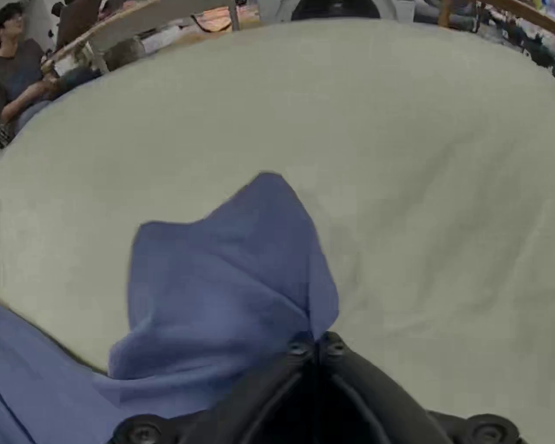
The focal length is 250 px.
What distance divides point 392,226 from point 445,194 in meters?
0.051

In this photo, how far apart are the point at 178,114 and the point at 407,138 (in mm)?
257

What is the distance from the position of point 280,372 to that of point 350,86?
27.6cm

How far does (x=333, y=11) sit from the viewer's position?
0.703 m

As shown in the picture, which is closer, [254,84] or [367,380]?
[367,380]

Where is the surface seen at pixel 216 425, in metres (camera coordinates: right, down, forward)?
(-0.021, 0.059, 0.056)

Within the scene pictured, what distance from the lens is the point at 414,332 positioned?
0.105 meters

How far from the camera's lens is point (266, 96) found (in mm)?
253

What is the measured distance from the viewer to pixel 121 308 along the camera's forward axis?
0.478 ft

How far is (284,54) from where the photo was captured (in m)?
0.335

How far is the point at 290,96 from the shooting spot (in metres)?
0.245

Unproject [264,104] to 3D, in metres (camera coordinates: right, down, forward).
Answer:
(-0.016, -0.123, 0.243)

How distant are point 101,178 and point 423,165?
31.7 centimetres

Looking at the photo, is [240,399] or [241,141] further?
[241,141]

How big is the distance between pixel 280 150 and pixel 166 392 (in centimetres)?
18.4

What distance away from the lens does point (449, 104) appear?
20.4cm

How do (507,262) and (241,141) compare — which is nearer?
(507,262)

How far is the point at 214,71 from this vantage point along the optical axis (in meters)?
0.341

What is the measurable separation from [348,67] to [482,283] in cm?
29.6

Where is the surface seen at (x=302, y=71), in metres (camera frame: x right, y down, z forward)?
(0.027, -0.196, 0.283)

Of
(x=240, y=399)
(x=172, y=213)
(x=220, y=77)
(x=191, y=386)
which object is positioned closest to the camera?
(x=240, y=399)

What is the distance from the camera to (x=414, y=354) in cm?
9.9

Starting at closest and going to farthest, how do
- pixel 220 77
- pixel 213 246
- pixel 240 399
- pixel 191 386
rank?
pixel 240 399
pixel 191 386
pixel 213 246
pixel 220 77
